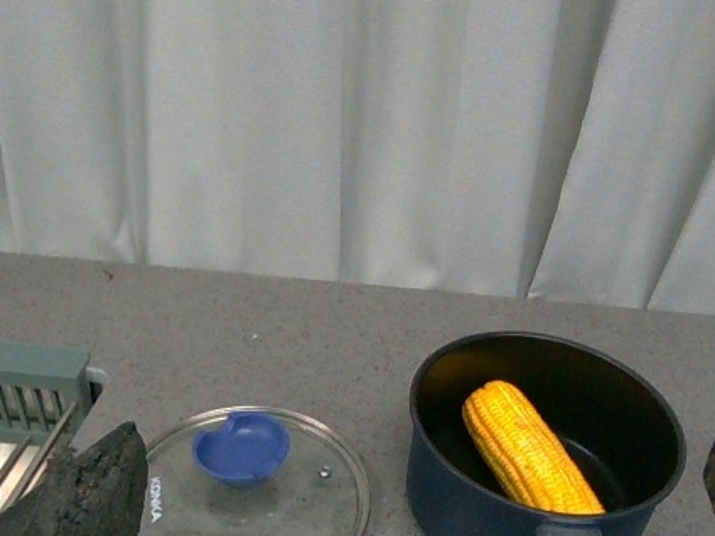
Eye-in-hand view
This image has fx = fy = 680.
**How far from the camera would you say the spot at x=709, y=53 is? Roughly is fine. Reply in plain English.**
That's 587 millimetres.

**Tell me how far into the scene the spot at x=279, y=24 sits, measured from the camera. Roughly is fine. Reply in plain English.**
591 millimetres or so.

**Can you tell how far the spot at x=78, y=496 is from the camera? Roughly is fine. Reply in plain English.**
Depth: 77 millimetres.

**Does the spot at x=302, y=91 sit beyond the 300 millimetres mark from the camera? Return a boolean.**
True

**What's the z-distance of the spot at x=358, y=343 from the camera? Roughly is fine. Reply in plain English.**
It's about 624 millimetres away.

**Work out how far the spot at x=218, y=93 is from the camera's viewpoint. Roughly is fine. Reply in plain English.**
The spot at x=218, y=93 sits about 628 millimetres away.

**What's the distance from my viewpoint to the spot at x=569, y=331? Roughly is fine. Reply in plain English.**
Approximately 665 millimetres.

